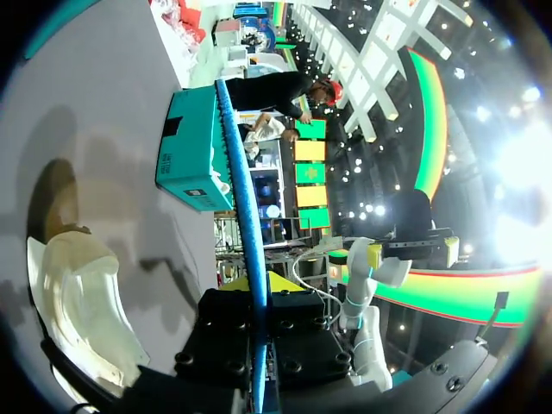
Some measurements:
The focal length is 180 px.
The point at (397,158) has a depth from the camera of 13.0 feet.
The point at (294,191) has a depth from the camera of 21.0 feet.
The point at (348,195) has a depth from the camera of 20.7 feet.
